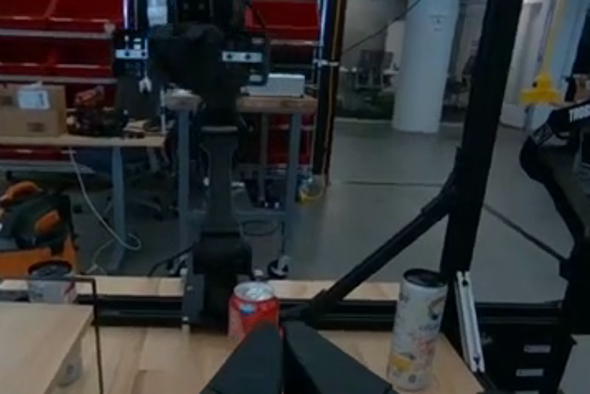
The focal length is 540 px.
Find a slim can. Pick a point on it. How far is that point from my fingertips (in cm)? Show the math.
Where the fingertips would meet: at (291, 352), depth ≈ 11.0 cm
Slim can: at (424, 287), depth ≈ 66.1 cm
Forward = object depth - fingertip depth = 66.1 - 11.0 = 55.1 cm
Right of the fingertips ≈ 21.5 cm
Down from the fingertips ≈ 1.6 cm
Straight-line distance = √(forward² + right² + down²) = √(55.1² + 21.5² + 1.6²) = 59.2 cm
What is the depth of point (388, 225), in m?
3.899
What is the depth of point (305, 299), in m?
0.897
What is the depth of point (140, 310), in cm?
87.1
